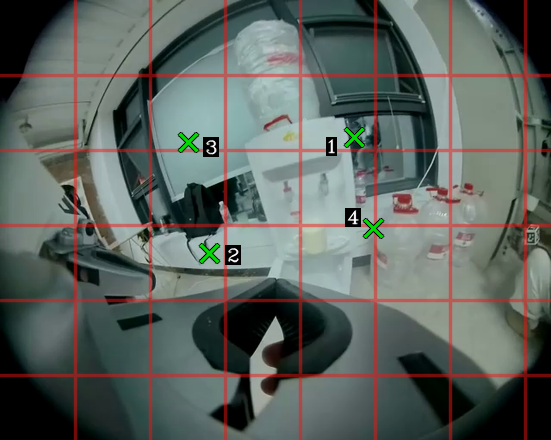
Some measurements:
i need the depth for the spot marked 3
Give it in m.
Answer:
About 1.006 metres
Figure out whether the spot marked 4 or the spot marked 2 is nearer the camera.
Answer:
The spot marked 4
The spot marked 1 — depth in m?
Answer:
About 0.834 metres
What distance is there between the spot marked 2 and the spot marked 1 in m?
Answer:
About 1.480 metres
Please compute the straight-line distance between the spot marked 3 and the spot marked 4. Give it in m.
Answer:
About 1.653 metres
